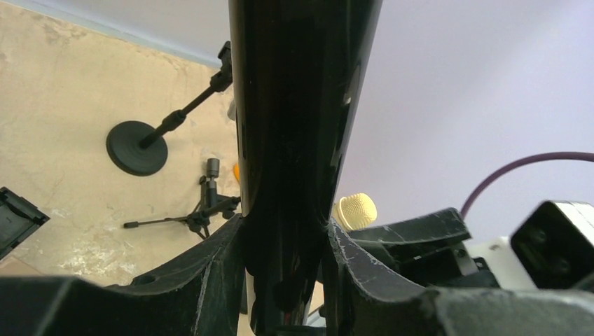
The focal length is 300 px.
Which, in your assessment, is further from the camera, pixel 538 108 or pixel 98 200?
pixel 538 108

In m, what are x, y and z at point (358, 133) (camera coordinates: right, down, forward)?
(0.160, -0.106, 0.855)

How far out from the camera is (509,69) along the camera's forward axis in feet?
2.135

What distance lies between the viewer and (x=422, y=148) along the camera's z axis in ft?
2.479

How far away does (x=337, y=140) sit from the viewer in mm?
82

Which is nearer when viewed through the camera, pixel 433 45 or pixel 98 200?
pixel 98 200

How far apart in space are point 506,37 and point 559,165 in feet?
0.971

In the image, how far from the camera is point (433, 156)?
741mm

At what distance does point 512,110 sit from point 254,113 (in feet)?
2.465

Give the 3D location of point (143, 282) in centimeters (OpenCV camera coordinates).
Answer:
(-3.6, 2.5, 6.7)

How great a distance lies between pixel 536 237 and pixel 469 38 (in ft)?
2.260

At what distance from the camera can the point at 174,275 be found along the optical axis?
0.074 meters

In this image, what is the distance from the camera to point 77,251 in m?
0.443

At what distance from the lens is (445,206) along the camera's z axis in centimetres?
72.7

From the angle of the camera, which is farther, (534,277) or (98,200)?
(98,200)

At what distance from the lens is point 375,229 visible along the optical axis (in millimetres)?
187
